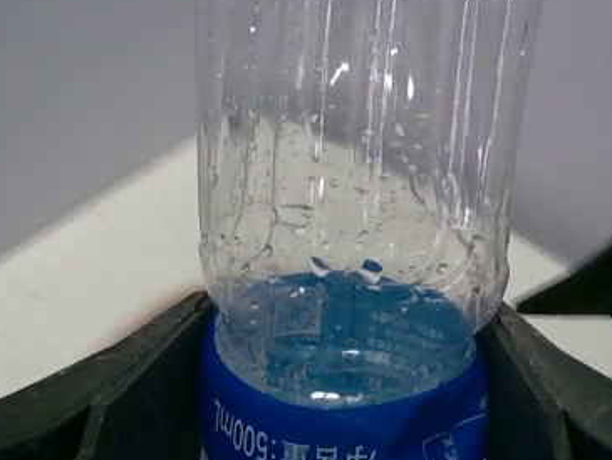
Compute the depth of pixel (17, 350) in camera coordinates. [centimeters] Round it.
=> 66 cm
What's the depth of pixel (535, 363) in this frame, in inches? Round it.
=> 4 in
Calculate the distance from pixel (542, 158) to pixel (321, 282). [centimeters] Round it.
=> 79 cm
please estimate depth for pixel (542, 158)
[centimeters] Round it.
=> 84 cm
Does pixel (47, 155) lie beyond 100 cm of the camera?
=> No
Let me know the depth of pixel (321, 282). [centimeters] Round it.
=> 12 cm
